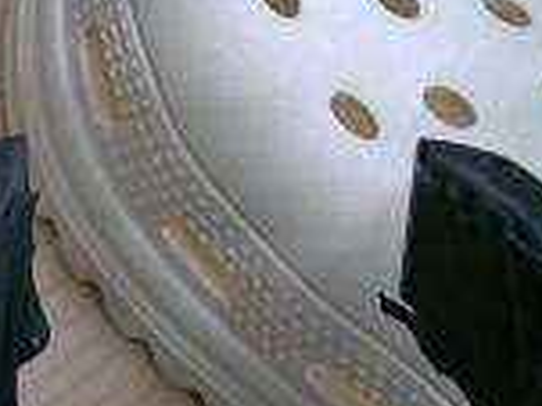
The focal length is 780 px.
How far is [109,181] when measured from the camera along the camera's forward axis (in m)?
0.143

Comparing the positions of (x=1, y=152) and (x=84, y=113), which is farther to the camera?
(x=84, y=113)

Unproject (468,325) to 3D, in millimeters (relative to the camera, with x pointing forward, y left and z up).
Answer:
(92, -21, -14)

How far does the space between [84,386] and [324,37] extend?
0.085m

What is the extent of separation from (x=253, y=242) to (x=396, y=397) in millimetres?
36

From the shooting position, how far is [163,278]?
0.147 meters

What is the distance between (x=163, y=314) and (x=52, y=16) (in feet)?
0.202

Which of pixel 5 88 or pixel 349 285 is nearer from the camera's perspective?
pixel 349 285

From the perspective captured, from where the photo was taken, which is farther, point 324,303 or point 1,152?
point 324,303

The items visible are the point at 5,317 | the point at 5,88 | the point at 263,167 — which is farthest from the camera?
the point at 5,88

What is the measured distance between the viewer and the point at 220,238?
0.447 feet

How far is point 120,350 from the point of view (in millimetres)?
165

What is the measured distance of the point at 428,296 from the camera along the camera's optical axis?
0.100 m

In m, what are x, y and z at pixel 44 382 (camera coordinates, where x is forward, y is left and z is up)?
(0.155, 0.046, -0.037)

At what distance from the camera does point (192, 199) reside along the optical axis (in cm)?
13.5

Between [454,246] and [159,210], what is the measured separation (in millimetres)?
62

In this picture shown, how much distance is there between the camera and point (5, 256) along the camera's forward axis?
0.084 meters

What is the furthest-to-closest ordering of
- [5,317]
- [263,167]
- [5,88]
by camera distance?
1. [5,88]
2. [263,167]
3. [5,317]

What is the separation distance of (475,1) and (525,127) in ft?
0.103

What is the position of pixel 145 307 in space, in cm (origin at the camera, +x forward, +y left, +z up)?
(15.3, 2.5, -2.1)

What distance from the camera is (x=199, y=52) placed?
130 millimetres

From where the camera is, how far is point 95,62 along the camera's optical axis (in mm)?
140

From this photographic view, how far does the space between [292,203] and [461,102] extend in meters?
0.034
